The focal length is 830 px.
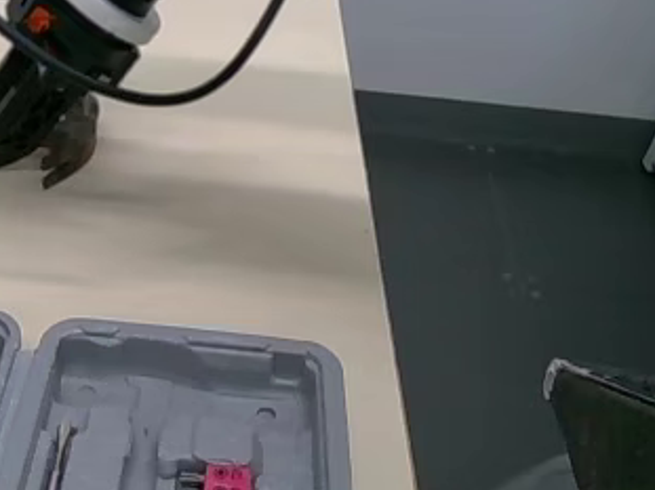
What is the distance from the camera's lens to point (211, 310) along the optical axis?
0.36 m

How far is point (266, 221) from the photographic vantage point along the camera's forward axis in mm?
418

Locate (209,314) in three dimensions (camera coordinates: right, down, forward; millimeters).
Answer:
(-52, 31, 360)

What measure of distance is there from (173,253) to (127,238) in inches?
0.95

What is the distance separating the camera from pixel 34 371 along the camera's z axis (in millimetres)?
297

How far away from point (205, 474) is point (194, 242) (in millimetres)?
139

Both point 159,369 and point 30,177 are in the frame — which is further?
point 30,177

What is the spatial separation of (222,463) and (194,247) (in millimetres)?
136

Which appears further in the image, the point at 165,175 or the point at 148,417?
the point at 165,175

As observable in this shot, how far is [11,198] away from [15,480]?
0.18m

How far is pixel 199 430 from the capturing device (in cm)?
29.3

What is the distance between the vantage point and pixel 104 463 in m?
0.28

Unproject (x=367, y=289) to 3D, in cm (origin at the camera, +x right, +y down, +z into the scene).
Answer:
(1.8, 2.1, 39.3)

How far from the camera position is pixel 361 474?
0.31 metres

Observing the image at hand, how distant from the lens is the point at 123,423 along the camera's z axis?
29.1 cm

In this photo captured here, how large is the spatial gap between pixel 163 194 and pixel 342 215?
0.09 m

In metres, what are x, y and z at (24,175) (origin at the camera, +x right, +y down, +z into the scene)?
(-0.156, -0.036, 0.414)

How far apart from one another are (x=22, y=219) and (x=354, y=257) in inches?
6.39

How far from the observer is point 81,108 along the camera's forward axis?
0.42 meters

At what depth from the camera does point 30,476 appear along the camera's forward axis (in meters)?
0.27

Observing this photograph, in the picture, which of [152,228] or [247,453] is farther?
[152,228]
